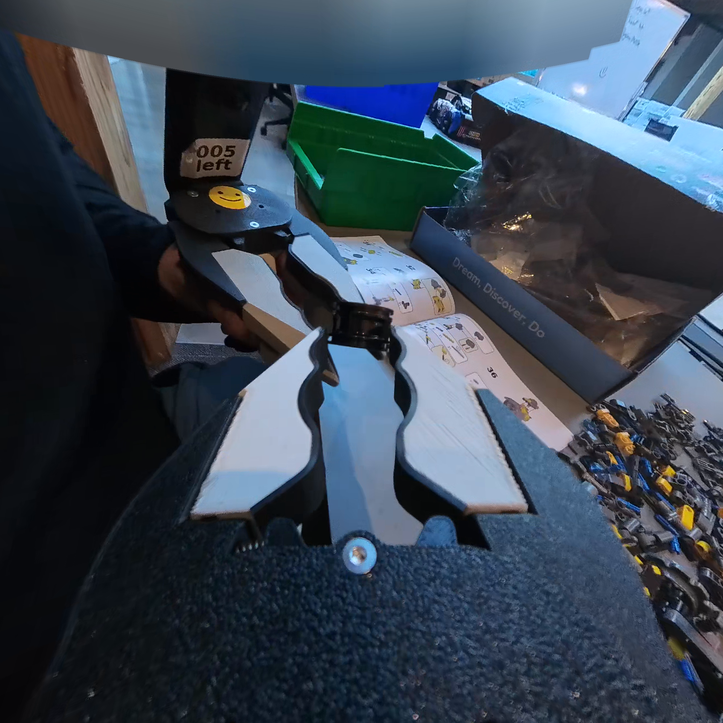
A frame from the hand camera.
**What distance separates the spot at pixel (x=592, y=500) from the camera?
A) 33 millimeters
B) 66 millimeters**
B

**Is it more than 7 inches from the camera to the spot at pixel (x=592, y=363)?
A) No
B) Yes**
B

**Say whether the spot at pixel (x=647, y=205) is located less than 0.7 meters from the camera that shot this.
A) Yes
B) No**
A

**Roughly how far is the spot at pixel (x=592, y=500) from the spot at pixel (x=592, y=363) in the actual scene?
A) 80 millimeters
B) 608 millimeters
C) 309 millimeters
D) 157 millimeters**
C

